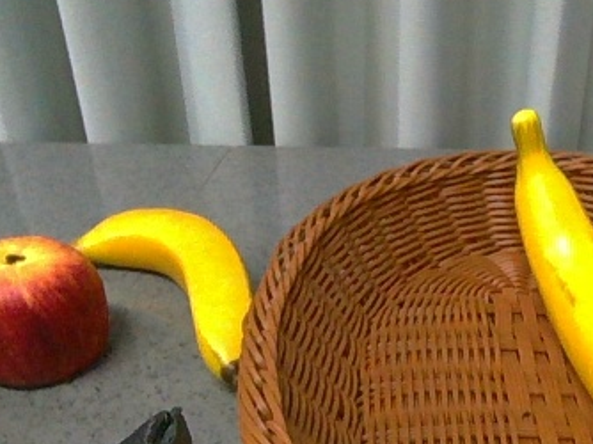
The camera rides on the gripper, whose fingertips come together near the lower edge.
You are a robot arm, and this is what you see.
you're the gripper. is the red apple less than 10 centimeters from your fingertips? (Y/N)
N
